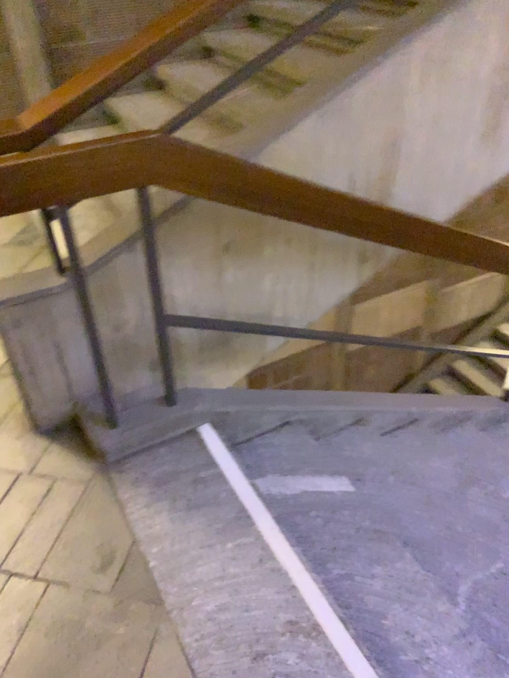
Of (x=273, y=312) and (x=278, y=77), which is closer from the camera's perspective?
(x=273, y=312)

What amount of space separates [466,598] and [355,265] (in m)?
1.17

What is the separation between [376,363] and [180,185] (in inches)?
50.5

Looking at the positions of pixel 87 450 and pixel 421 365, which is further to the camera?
pixel 421 365

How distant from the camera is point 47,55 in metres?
3.36

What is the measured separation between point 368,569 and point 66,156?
1338 millimetres

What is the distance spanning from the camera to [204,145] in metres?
1.60

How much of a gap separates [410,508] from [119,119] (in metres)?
2.59

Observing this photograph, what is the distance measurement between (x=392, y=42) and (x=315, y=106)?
0.32 m

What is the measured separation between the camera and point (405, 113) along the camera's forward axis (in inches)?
73.5

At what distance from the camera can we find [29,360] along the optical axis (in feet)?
5.51

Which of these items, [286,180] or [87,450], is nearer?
[286,180]

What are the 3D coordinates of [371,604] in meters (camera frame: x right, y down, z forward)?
(0.31, 0.73, 1.52)

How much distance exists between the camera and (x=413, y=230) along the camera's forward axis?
1946 millimetres

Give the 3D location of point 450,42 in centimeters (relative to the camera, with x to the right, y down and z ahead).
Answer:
(63, -93, 181)

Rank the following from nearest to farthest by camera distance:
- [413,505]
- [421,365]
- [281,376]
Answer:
[413,505], [281,376], [421,365]

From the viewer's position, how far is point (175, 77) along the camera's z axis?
325cm

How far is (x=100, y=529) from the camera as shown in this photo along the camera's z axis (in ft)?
5.06

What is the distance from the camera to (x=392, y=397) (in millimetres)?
2447

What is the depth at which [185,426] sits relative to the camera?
183cm

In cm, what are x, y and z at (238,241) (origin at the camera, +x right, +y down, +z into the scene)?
(-5, -29, 182)

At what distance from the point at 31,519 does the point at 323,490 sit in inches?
34.5

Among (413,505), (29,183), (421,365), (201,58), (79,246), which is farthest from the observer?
(201,58)
